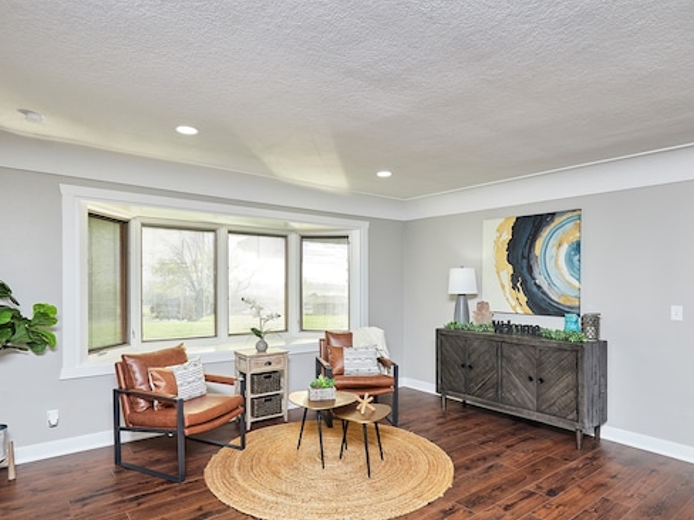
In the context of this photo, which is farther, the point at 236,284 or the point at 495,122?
the point at 236,284

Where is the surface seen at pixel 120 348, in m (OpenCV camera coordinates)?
(-2.30, 0.90, 4.55)

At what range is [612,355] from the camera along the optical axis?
4.29 m

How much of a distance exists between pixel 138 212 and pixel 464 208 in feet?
12.0

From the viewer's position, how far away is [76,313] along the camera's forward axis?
3762 mm

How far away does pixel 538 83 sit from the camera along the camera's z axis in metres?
2.53

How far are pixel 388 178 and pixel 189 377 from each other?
2.74 metres

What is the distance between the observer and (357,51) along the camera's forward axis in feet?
7.01

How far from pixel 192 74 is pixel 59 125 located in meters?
1.45

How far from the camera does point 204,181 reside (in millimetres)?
4507

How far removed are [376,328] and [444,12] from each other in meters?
4.07

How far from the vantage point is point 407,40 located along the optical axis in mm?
2043

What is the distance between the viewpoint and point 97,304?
4336 mm

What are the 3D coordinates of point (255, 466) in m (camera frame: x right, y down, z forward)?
(-0.70, 1.57, 3.43)

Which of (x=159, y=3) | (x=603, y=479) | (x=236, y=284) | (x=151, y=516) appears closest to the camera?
(x=159, y=3)

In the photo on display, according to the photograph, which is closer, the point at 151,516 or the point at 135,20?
the point at 135,20

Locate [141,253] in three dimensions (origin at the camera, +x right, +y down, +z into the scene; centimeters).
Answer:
(-216, -7, 474)

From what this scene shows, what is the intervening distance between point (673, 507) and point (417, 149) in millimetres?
3026

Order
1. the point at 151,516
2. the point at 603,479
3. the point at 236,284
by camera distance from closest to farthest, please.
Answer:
the point at 151,516
the point at 603,479
the point at 236,284

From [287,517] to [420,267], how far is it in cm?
393

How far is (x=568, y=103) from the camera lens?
2.82 meters

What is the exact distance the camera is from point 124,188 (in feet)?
13.3

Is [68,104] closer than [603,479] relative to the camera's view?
Yes
